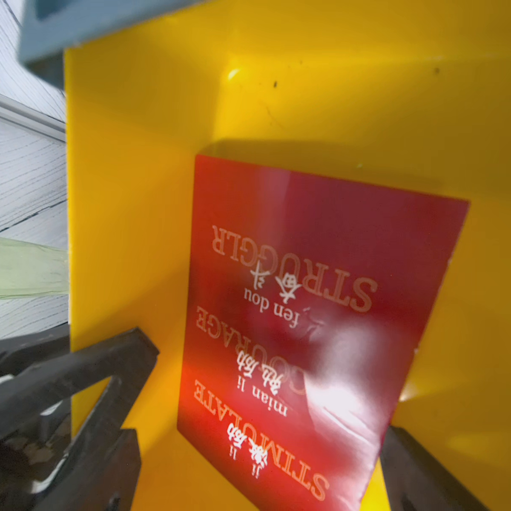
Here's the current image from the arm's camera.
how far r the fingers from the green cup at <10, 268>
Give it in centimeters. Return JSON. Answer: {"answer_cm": 43.4}
